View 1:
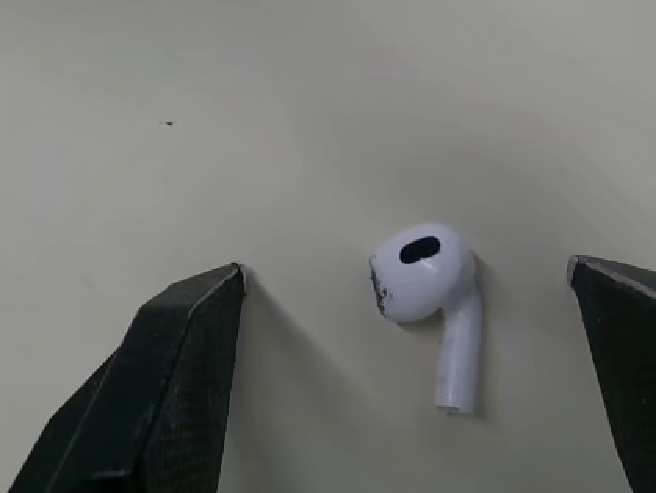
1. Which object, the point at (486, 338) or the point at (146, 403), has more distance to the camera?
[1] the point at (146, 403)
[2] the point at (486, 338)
2
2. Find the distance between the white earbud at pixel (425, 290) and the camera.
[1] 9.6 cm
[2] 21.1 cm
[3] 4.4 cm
1
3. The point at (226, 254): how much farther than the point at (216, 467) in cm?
2.5 cm
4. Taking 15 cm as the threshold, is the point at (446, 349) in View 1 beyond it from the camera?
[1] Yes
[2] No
2
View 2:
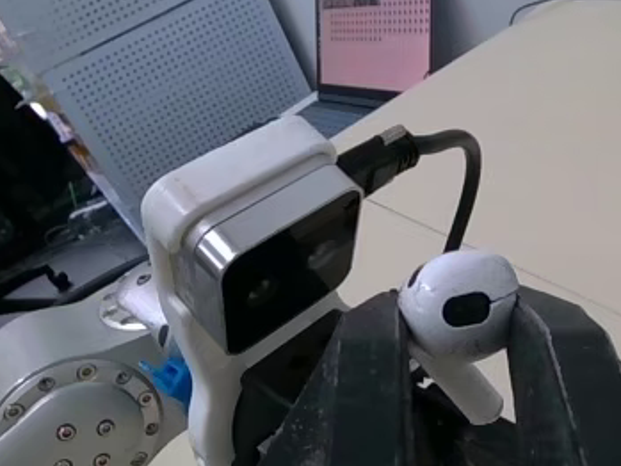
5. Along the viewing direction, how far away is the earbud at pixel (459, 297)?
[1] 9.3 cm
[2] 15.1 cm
1
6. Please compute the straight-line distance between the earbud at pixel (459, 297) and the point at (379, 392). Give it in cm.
2.6 cm
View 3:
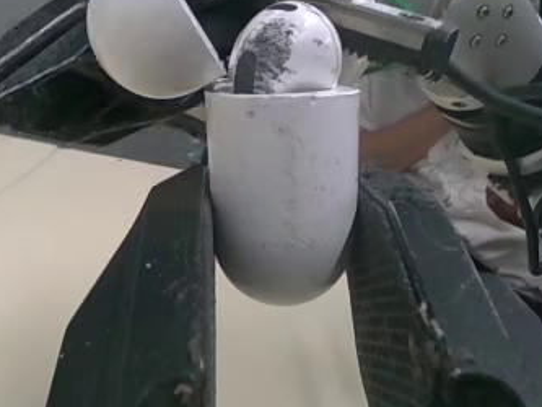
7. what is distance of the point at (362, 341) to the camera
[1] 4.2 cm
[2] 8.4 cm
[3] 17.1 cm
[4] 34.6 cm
2
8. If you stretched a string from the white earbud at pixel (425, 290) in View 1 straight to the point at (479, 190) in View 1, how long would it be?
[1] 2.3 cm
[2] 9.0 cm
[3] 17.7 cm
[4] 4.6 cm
1
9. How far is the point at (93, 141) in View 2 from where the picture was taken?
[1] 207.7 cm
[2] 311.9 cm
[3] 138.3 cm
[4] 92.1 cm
3
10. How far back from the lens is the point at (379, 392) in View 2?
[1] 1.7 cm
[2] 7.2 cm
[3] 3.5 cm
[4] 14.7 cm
2
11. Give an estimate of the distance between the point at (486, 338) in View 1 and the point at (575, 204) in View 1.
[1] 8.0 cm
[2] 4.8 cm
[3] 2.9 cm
3
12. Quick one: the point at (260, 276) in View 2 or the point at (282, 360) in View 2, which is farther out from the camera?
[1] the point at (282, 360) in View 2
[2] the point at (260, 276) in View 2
1
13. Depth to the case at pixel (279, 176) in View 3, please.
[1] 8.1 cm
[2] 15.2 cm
1
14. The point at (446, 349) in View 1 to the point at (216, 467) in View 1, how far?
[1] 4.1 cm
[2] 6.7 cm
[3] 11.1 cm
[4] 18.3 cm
1
